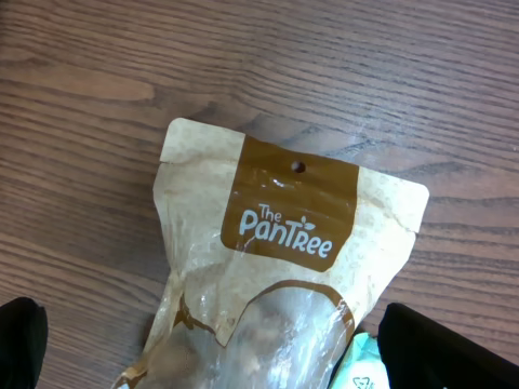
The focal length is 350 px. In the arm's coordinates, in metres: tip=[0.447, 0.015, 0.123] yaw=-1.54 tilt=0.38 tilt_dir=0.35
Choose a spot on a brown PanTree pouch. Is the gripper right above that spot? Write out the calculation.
Brown PanTree pouch: at (290, 225)
Where the gripper would land: (228, 245)
Error right in the picture ≈ 0.032 m
Error up in the picture ≈ 0.010 m
Picture right, in the arm's axes = (cos(yaw), sin(yaw)) = (cos(-1.54), sin(-1.54)) = (0.031, -1.000)
Picture up, in the arm's axes = (-sin(yaw), cos(yaw)) = (1.000, 0.031)
Move = error right × picture right + error up × picture up = 0.032 × (0.031, -1.000) + 0.010 × (1.000, 0.031) = (0.011, -0.032) m
New position = tip + move = (0.447, 0.015) + (0.011, -0.032) = (0.458, -0.017) m
Length of the move = √(0.011² + (-0.032)²) = 0.034 m
Lined up (within 0.02 m)? 0.034 ≥ 0.02, so no
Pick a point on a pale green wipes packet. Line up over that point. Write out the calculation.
Pale green wipes packet: at (364, 357)
Where the gripper would land: (228, 245)
Error right in the picture ≈ 0.080 m
Error up in the picture ≈ -0.070 m
Picture right, in the arm's axes = (cos(yaw), sin(yaw)) = (cos(-1.54), sin(-1.54)) = (0.031, -1.000)
Picture up, in the arm's axes = (-sin(yaw), cos(yaw)) = (1.000, 0.031)
Move = error right × picture right + error up × picture up = 0.080 × (0.031, -1.000) + (-0.070) × (1.000, 0.031) = (-0.068, -0.082) m
New position = tip + move = (0.447, 0.015) + (-0.068, -0.082) = (0.379, -0.067) m
Length of the move = √((-0.068)² + (-0.082)²) = 0.107 m
Lined up before the move (within 0.02 m)? 0.107 ≥ 0.02, so no
